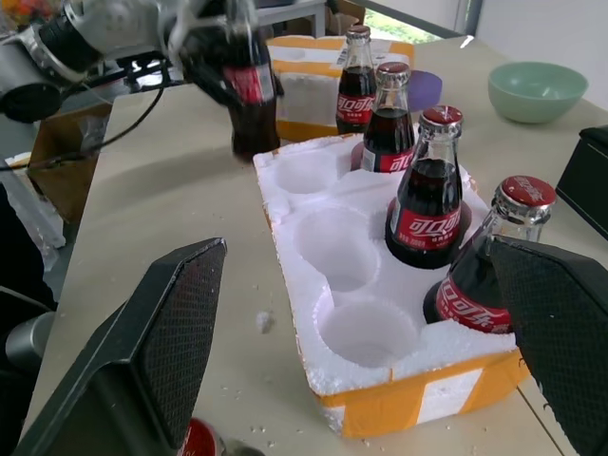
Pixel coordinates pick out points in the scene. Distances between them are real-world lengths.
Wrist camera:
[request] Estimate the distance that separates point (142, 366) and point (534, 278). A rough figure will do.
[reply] Measured in 3D, the distance from point (142, 366) to point (534, 278) is 8 centimeters.
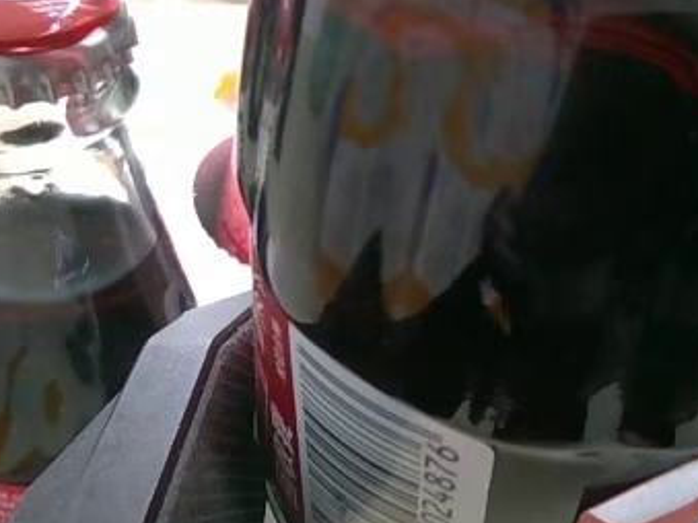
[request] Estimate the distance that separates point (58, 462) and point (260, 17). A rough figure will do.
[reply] Measured in 3D, the distance from point (58, 462) to point (260, 17) is 4 centimeters.
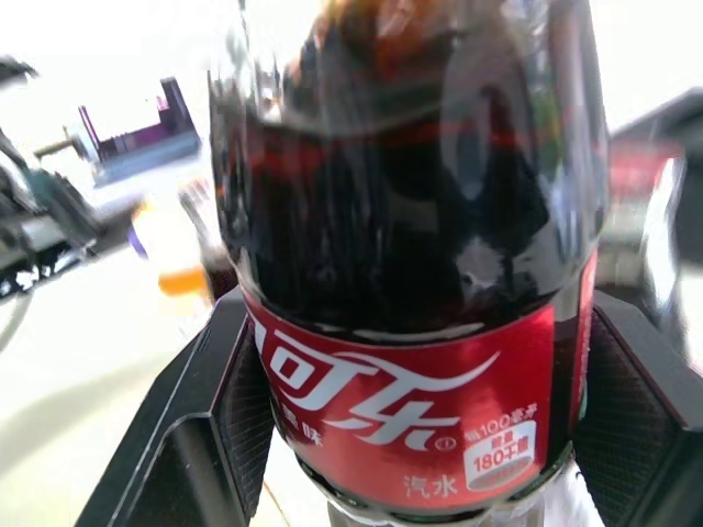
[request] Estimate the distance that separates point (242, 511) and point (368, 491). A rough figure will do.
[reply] Measured in 3D, the distance from point (242, 511) to point (368, 491) is 2 centimeters.
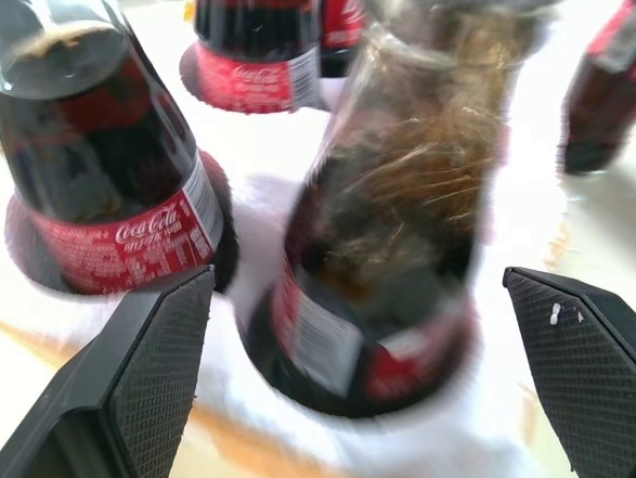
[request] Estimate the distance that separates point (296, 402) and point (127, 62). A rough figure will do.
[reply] Measured in 3D, the distance from point (296, 402) to point (127, 62) is 9 centimeters.
